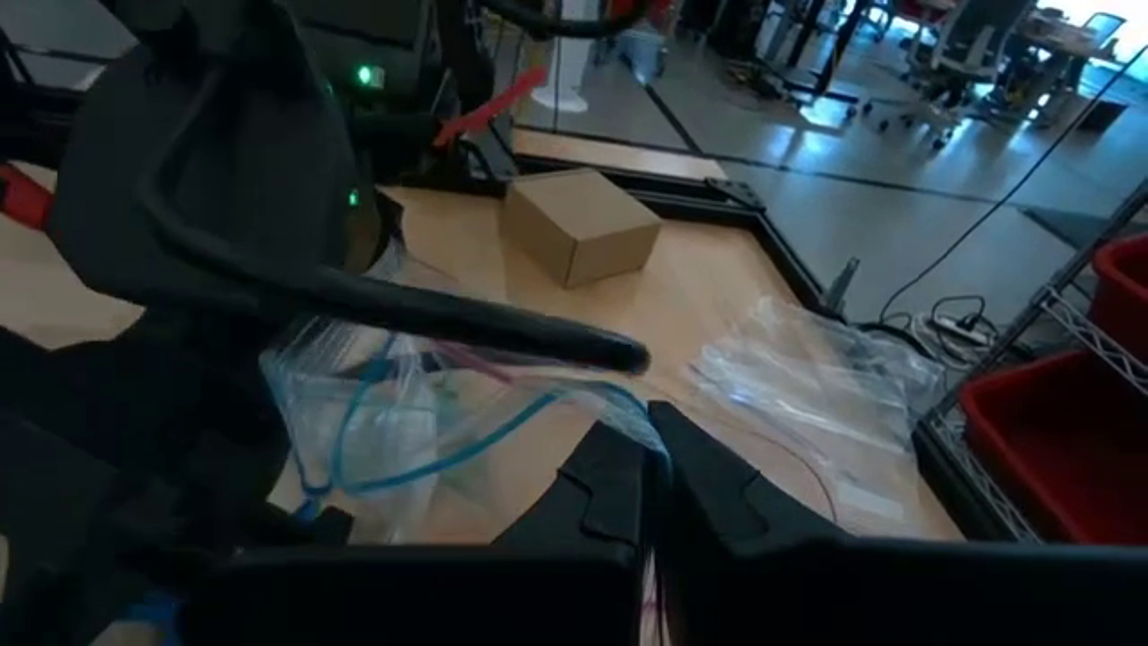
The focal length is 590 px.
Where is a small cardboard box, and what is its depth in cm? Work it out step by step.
Location: (576, 223)
Endpoints: (514, 181), (636, 269)
Apparent span = √((636 - 514)² + (269 - 181)²) = 150 px
Actual span ≈ 13.8 cm
Distance from the camera = focal length · actual span / apparent span = 590 · 13.8 / 150 = 54.3 cm
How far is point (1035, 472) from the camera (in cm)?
106.2
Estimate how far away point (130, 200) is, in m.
0.130
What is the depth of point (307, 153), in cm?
14.0
